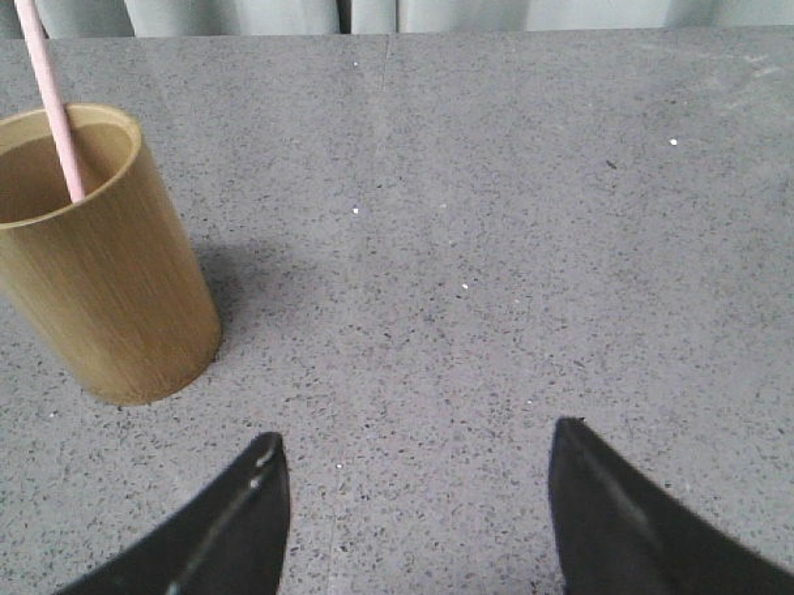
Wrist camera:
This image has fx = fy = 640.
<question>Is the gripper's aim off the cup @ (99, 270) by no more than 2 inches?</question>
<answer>no</answer>
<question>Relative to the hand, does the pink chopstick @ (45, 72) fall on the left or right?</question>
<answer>left</answer>
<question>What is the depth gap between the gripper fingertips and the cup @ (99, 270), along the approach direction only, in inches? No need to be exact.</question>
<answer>6</answer>
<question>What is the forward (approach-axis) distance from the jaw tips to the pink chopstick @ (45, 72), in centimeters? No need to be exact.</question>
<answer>19</answer>
